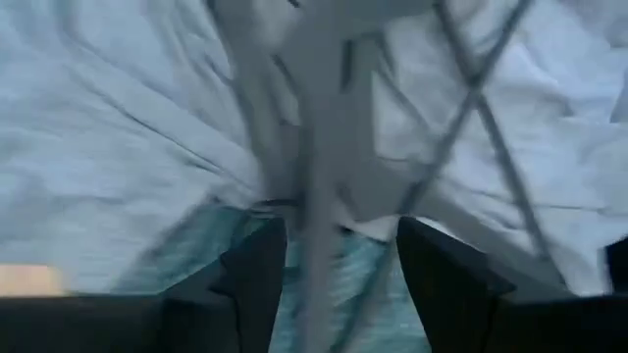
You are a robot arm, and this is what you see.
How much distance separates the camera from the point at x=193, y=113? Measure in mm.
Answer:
It's about 203 mm away.
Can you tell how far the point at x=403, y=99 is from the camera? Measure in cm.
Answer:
I'd estimate 26.3 cm.
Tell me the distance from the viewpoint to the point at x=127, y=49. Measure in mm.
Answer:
Roughly 186 mm.
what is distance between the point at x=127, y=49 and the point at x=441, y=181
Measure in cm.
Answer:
About 25.1 cm, straight-line.
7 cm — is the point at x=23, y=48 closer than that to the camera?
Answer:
no
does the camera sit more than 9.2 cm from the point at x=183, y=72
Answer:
yes
